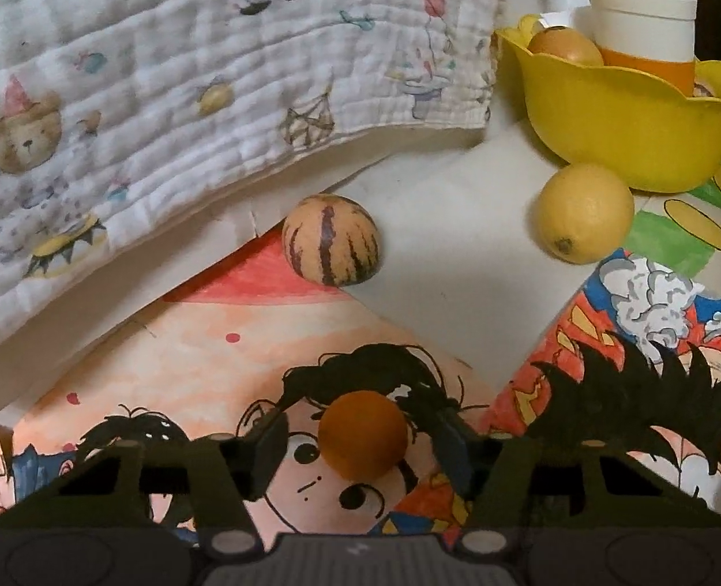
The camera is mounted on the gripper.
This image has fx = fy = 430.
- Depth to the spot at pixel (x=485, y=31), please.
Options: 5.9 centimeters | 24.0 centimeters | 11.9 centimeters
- 24.0 centimeters
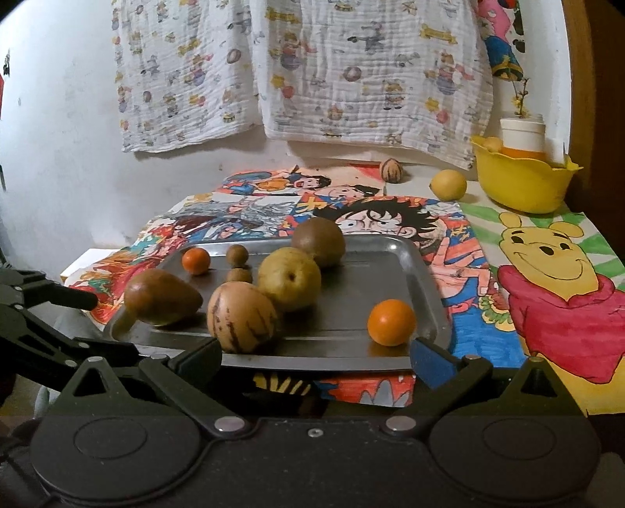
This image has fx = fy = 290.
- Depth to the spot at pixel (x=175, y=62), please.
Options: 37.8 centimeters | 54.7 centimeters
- 54.7 centimeters
